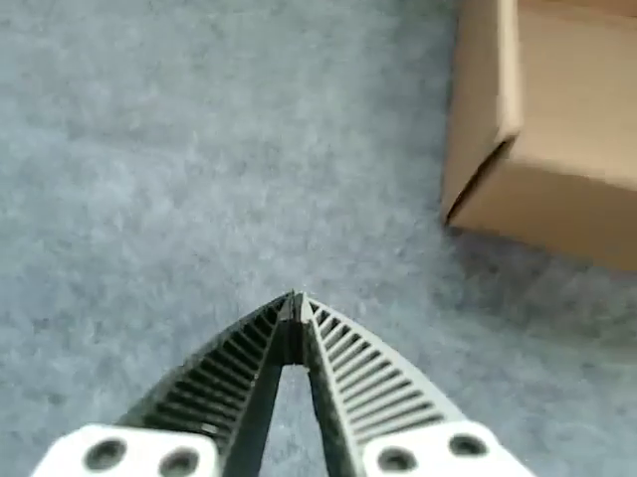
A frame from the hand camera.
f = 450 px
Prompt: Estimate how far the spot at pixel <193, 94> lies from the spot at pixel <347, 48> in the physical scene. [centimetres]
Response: 8.6 cm

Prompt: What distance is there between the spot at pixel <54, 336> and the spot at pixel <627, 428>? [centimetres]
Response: 21.4 cm

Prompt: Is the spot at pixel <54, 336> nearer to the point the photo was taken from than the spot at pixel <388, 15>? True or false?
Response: true

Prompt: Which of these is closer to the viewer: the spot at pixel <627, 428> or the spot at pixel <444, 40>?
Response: the spot at pixel <627, 428>

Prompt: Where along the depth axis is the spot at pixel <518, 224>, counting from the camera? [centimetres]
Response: 18.1 cm

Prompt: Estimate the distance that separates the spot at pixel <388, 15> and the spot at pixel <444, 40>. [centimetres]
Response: 3.5 cm

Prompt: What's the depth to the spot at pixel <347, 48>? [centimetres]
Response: 24.1 cm

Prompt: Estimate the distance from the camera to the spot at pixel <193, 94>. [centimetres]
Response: 22.0 cm

